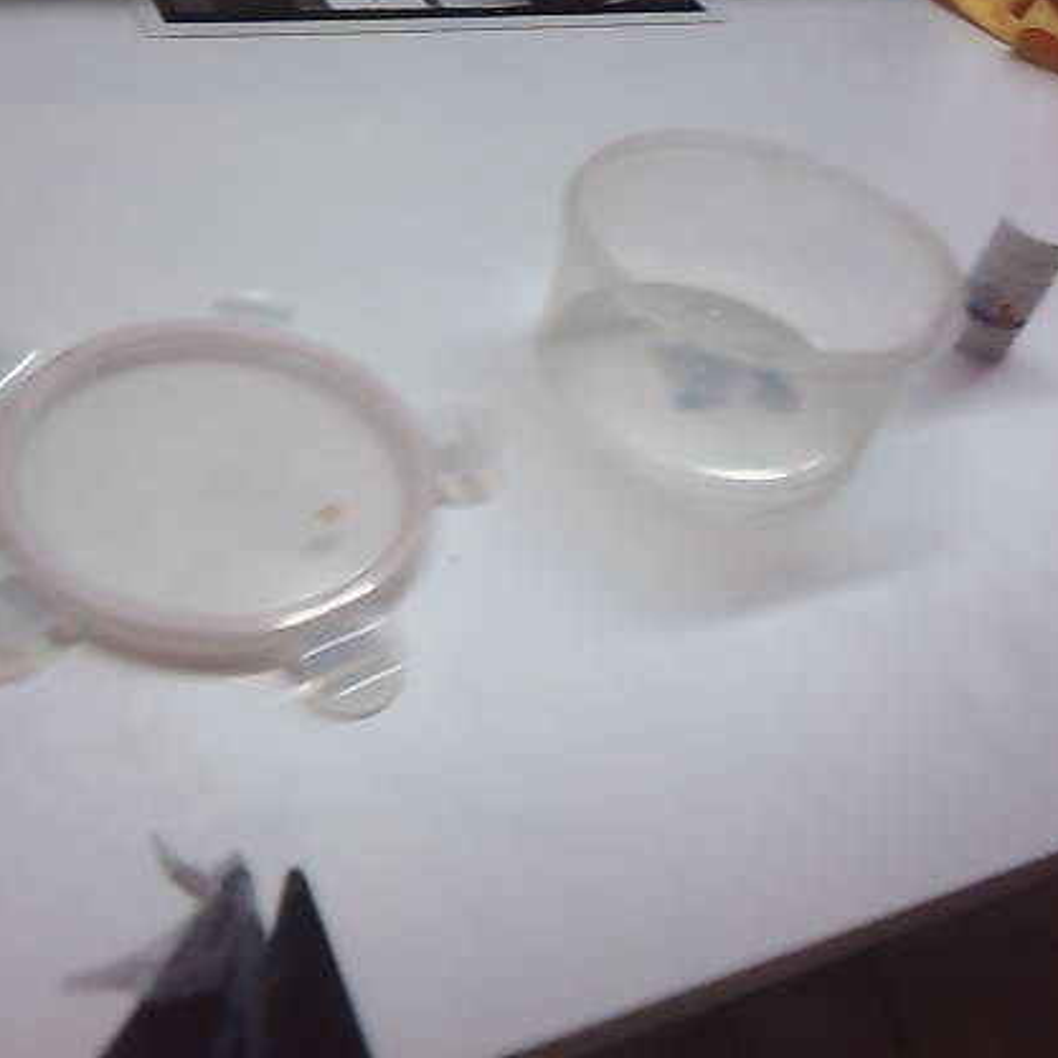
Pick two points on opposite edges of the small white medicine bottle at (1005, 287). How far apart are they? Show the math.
Actual size: about 6.2 cm
Edges: (964, 357), (1036, 237)
Size in the image = sqrt((1036 - 964)^2 + (357 - 237)^2) = 140 px
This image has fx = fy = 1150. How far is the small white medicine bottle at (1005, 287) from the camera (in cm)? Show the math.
Distance = focal length * actual size / size in the image = 1150 * 6.2 / 140 = 50.9 cm
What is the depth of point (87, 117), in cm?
56.9
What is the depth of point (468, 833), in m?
0.33
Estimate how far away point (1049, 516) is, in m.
0.46
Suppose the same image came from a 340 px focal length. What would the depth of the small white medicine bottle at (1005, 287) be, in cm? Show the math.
Distance = focal length * actual size / size in the image = 340 * 6.2 / 140 = 15.1 cm
